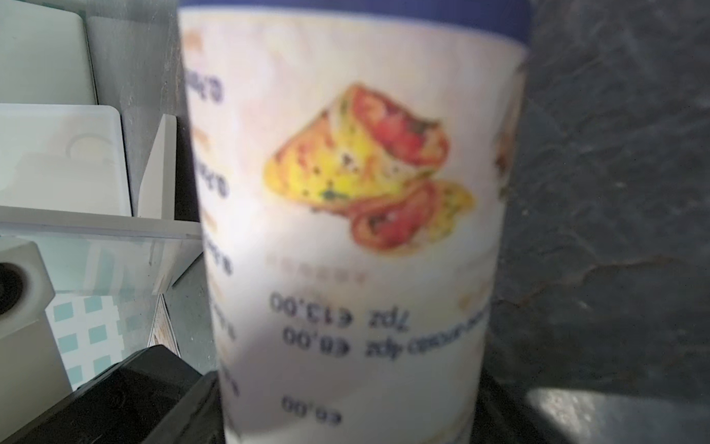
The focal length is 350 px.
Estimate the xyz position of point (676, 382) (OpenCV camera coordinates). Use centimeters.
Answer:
(6.1, 2.8, 7.0)

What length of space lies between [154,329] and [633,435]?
481mm

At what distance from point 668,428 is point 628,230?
36 mm

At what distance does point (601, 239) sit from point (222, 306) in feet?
0.258

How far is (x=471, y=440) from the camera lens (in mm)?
94

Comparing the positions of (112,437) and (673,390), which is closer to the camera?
(673,390)

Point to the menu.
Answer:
(352, 222)

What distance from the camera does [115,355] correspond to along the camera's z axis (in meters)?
0.743

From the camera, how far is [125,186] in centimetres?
43.5

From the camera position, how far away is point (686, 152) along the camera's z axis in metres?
0.063

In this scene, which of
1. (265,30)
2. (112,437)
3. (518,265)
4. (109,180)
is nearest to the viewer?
(265,30)

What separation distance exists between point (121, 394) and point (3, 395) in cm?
4.5

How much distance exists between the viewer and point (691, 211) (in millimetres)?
64

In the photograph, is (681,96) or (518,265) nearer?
(681,96)

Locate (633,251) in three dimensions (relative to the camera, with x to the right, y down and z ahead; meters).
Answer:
(0.055, 0.005, 0.071)

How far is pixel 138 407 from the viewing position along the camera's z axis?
0.178 meters

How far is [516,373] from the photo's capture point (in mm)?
93

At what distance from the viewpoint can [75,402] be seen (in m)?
0.150
